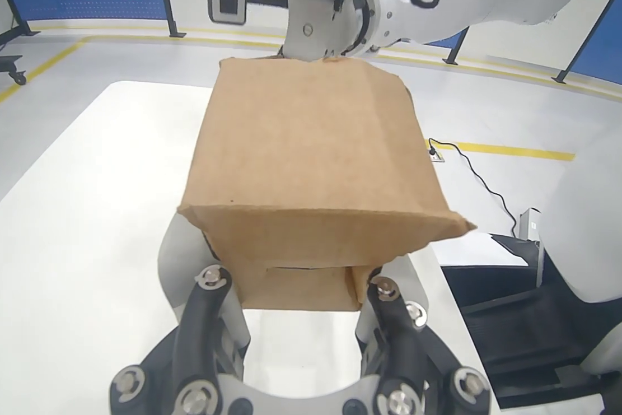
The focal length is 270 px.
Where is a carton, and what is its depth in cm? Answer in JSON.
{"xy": [312, 157], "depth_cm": 7.7}
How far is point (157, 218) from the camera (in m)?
0.351
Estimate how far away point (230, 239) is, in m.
0.081
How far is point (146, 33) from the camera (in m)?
2.578
